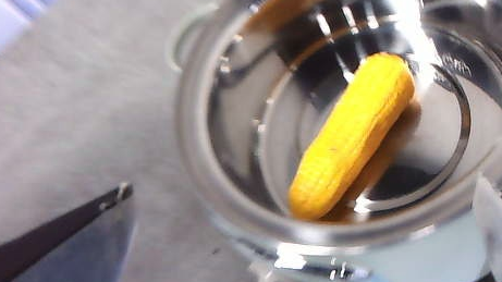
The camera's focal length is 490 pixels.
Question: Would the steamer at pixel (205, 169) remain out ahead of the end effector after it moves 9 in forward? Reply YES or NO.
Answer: NO

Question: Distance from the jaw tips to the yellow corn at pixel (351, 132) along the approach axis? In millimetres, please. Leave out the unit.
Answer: 180

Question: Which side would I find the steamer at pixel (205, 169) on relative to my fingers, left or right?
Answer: left

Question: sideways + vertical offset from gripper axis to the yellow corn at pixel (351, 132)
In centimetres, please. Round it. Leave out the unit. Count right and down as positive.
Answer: (3, 6)

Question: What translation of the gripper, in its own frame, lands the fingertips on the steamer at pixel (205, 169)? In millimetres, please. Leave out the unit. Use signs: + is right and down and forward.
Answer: (-63, 73, 148)

